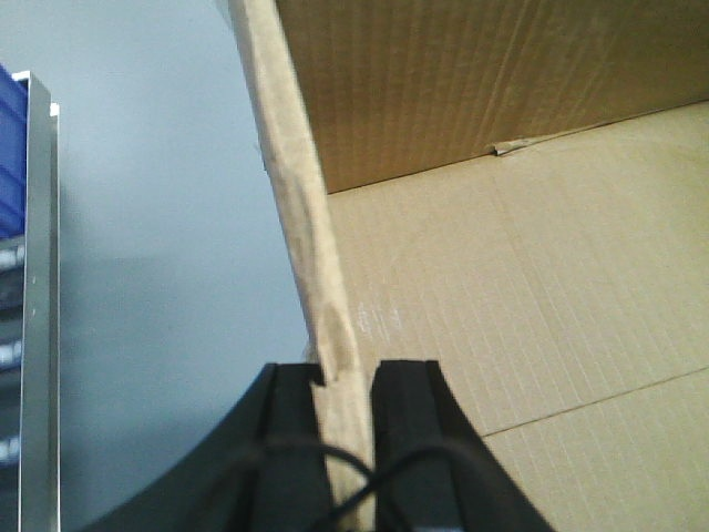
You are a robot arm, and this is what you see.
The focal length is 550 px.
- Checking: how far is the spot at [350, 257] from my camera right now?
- 12.5 inches
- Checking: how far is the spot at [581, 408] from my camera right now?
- 11.2 inches
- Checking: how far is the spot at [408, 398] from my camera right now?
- 3.7 inches
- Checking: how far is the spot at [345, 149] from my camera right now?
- 11.6 inches
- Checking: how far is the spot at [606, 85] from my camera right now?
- 12.2 inches
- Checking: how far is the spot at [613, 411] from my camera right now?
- 11.1 inches
